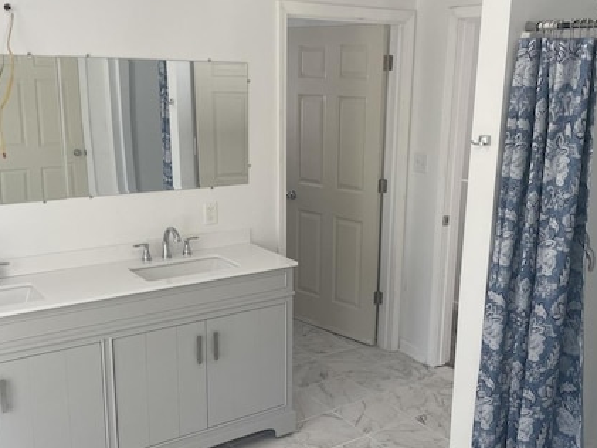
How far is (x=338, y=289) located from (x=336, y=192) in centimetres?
65

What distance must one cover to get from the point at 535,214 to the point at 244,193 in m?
1.69

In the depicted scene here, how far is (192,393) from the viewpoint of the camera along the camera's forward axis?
2.97 m

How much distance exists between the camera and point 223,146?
3.44 m

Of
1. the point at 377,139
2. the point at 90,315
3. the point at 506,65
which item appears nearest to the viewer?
the point at 506,65

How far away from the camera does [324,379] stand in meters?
3.89

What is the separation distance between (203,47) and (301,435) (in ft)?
6.33

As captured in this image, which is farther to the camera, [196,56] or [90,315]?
[196,56]

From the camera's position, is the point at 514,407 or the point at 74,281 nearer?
the point at 514,407

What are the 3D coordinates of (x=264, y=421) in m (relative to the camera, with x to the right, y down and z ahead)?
(-0.16, 0.93, 3.21)

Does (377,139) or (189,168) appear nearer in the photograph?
(189,168)

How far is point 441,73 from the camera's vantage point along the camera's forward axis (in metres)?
3.73

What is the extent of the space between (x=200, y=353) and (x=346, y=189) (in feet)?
5.55

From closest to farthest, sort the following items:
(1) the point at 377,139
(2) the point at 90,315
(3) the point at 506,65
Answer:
(3) the point at 506,65 < (2) the point at 90,315 < (1) the point at 377,139

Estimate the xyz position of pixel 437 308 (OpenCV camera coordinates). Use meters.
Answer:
(0.82, 0.50, 3.97)

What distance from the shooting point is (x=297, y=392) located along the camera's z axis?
3739mm

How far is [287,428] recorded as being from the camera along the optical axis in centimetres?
329

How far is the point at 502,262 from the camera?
2.27 meters

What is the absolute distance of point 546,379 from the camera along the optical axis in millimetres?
2267

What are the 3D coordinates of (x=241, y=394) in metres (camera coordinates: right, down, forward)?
(-0.26, 0.78, 3.12)

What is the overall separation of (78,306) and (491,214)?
5.15 ft

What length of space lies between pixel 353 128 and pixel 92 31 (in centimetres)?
171

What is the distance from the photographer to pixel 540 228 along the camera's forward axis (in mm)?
2231
